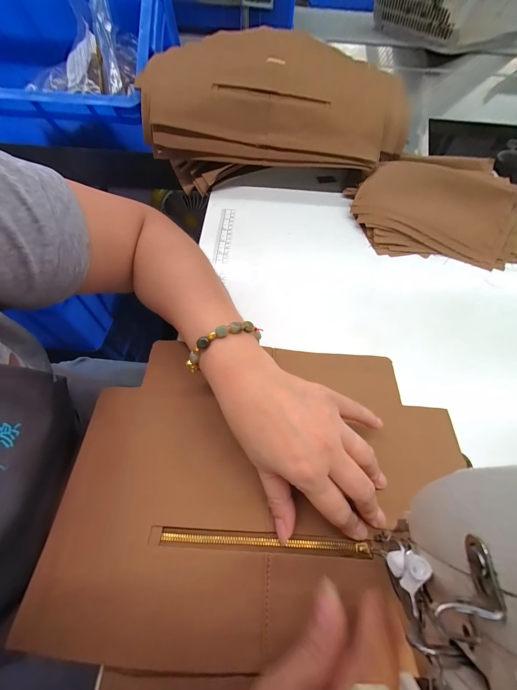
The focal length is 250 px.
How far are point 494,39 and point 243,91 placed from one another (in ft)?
2.450

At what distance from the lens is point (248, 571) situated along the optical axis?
18.5 cm

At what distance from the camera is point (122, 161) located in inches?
19.57

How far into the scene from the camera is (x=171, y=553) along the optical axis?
0.188 m

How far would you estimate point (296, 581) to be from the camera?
18.5cm

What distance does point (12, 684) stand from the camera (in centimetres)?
26.6

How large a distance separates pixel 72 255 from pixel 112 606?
0.265 meters

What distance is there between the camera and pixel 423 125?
61.6 cm

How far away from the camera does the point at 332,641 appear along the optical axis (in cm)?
13.6

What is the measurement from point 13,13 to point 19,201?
78.4cm

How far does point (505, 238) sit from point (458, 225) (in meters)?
0.067

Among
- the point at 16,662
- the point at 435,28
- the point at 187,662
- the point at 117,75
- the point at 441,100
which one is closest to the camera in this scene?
the point at 187,662

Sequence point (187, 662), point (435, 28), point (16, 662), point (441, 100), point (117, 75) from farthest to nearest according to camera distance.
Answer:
point (441, 100)
point (435, 28)
point (117, 75)
point (16, 662)
point (187, 662)

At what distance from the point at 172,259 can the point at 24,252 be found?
106 millimetres

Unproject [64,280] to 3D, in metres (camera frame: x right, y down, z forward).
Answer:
(-0.169, -0.057, 0.218)

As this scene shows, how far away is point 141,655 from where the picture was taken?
0.533 feet

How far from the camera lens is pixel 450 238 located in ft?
1.194

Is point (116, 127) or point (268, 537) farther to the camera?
point (116, 127)

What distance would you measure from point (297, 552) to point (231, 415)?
0.117 m

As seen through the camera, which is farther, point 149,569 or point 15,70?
point 15,70

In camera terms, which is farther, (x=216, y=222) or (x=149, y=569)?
(x=216, y=222)

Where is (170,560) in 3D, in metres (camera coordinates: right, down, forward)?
(-0.065, 0.160, 0.186)

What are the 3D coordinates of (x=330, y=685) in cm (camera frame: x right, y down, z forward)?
(3.6, 16.9, 12.4)
